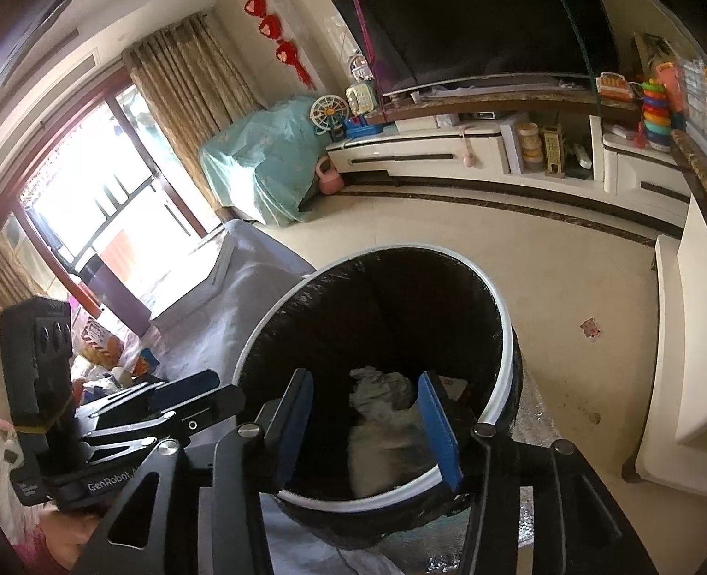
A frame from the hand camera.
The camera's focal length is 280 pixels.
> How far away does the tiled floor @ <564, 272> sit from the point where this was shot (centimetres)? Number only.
64.4
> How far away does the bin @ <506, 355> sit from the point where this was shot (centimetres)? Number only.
11.6
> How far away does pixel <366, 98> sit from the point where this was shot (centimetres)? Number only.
128.7
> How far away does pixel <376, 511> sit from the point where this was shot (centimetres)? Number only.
9.4
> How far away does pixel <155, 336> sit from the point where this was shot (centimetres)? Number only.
39.4
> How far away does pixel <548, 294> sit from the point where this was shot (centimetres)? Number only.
62.8
